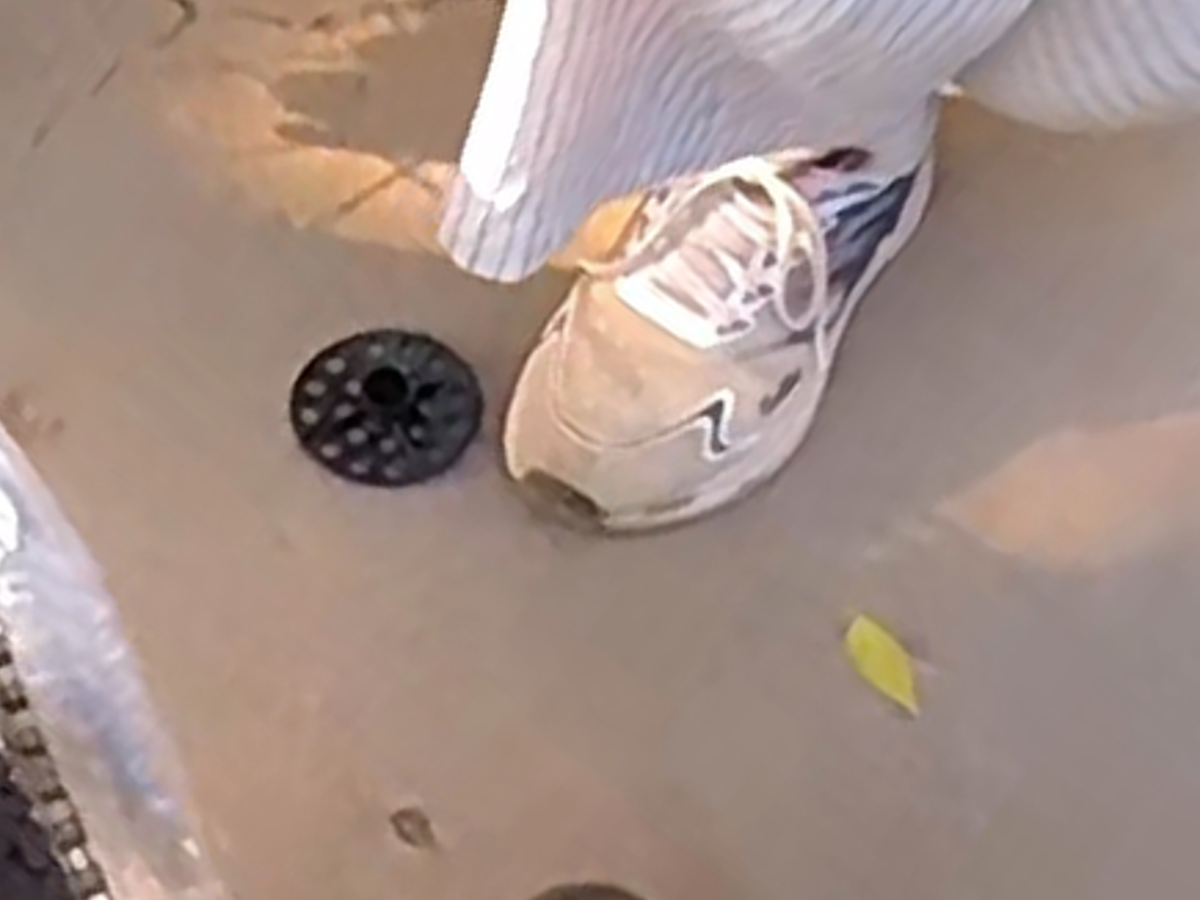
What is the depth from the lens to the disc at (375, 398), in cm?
81.2
